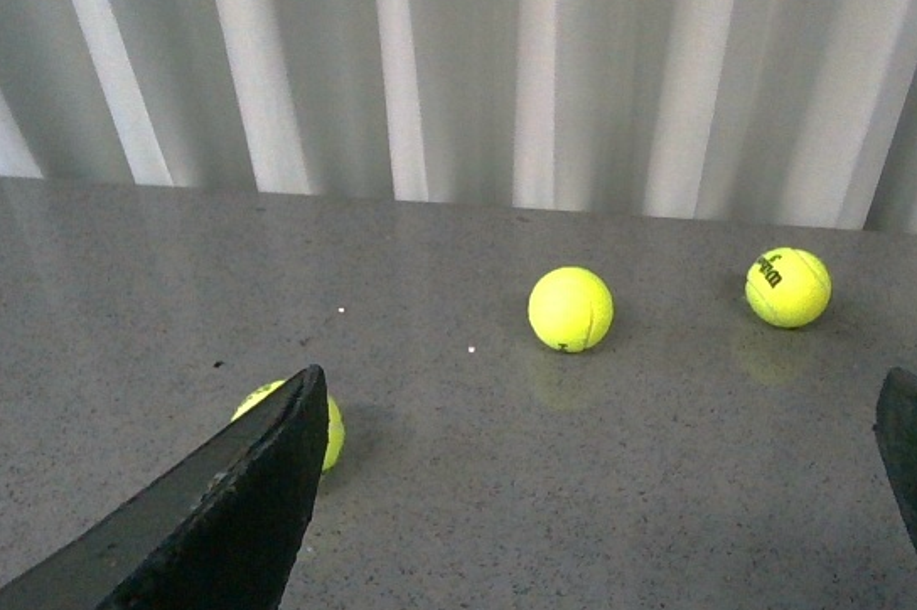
[INFO] distance from camera to the printed tennis ball @ <572, 307>: 0.514 m
